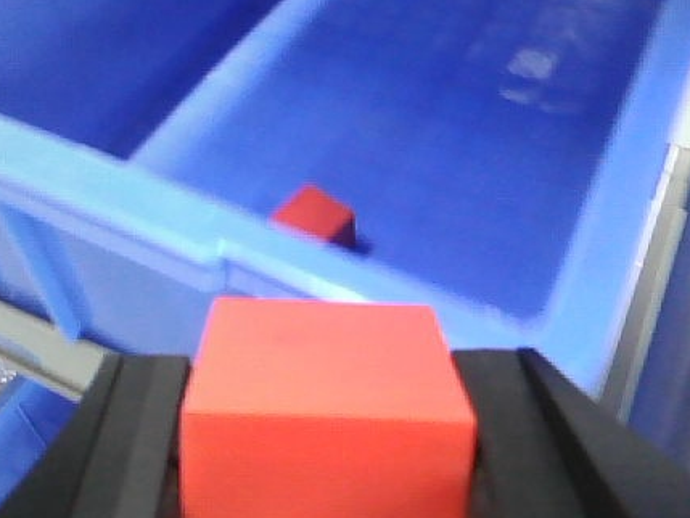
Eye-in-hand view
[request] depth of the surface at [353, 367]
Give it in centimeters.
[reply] The surface at [353, 367] sits about 10 centimeters away.
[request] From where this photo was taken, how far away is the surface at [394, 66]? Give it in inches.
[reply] Roughly 23 inches.
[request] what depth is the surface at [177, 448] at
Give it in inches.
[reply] 4 inches from the camera.
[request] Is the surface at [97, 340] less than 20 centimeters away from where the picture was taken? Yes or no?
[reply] No
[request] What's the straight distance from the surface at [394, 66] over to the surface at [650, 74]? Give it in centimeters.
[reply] Somewhere around 29 centimeters.
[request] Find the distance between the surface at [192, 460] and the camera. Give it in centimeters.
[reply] Looks like 9 centimeters.
